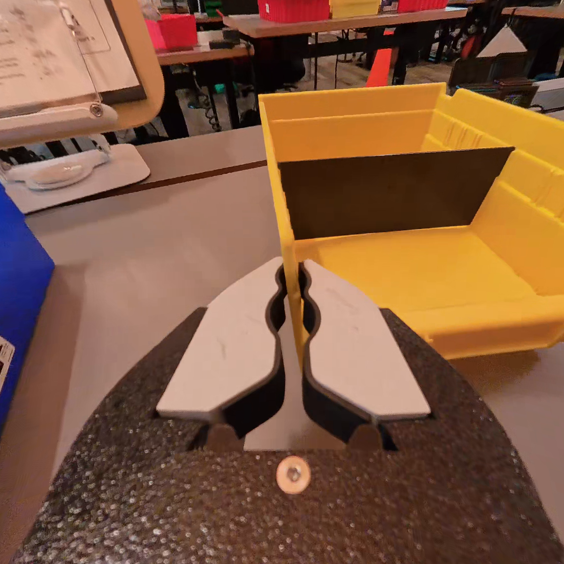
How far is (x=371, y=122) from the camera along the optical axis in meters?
0.315

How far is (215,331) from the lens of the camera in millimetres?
85

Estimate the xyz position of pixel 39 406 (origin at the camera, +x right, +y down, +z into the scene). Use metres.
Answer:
(-0.160, 0.083, 0.192)

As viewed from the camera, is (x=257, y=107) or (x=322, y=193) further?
(x=257, y=107)

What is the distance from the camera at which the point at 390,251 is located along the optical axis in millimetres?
250

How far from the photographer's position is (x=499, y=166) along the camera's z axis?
22.7 centimetres

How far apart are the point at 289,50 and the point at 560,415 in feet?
5.897

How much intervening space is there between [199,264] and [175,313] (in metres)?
0.061

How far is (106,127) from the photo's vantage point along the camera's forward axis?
12.53 inches

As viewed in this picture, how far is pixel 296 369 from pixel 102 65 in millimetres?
361

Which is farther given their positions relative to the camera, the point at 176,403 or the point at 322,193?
the point at 322,193

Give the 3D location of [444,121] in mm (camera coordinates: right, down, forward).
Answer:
(178, -175, 296)

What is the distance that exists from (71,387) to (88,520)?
19.7 centimetres

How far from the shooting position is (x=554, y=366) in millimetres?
179

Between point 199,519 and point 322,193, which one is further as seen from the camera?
point 322,193

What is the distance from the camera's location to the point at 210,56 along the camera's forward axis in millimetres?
1279

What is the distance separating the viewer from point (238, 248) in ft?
0.961
